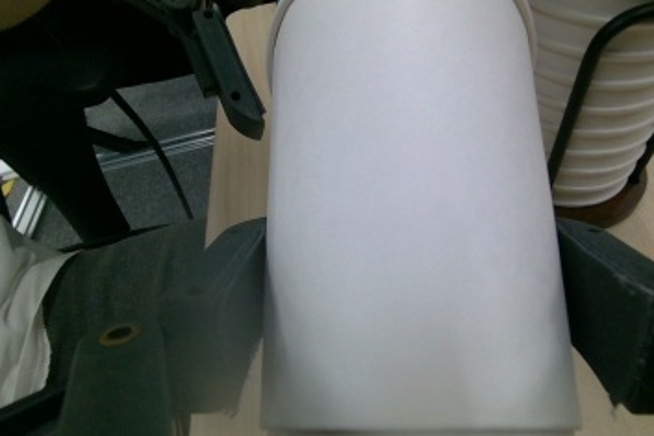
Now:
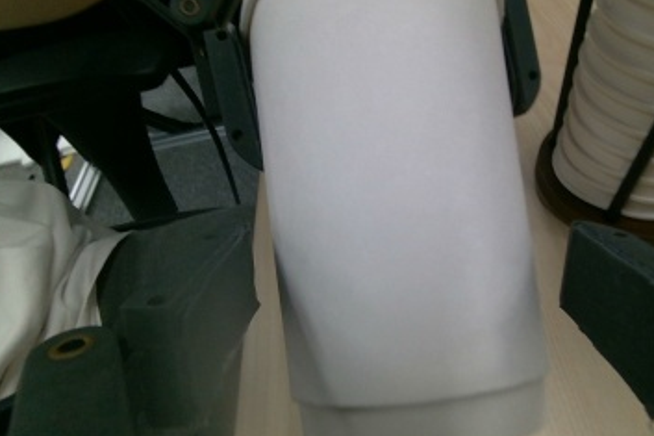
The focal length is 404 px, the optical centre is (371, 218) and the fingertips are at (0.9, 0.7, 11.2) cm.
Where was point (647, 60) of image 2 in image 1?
[550, 61]
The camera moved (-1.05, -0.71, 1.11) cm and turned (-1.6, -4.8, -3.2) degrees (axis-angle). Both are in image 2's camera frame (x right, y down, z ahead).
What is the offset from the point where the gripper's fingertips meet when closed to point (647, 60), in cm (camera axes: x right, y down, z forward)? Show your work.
Match in image 1: (550, 61)
Lens distortion: small
Corrected for the turn = (550, 61) rotated by (1.6, 4.8, 3.2) degrees = (604, 53)
Disparity in x = 604 - 647 = -43 px
Pixels from centre = 604 - 371 = 233 px
Depth = (focal length · move right - pixels from centre · move ahead) / disparity = (404 · (-1.05) - 233 · 1.11) / (-43) = (-424.2 - 258.63) / (-43) = -682.83 / (-43) = 15.9 cm
Right of the camera ≈ 11.0 cm
Down from the camera ≈ -6.3 cm
From the fingertips = (right, down, depth) - fingertips = (11.0, -6.3, 15.9) - (0.9, 0.7, 11.2) = (10.1, -7.0, 4.7) cm
Would the fingertips close on that exact spot? no
